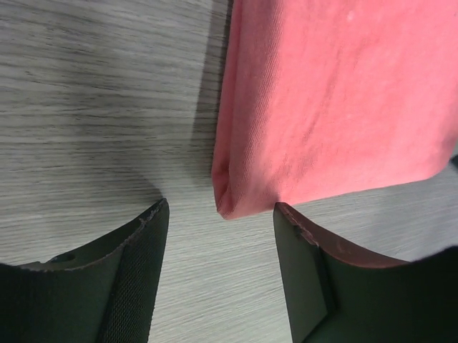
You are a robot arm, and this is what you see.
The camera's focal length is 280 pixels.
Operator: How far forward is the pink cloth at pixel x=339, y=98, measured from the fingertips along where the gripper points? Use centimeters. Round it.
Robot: About 6 cm.
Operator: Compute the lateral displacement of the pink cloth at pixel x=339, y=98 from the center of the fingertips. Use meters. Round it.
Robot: Right 0.07 m.
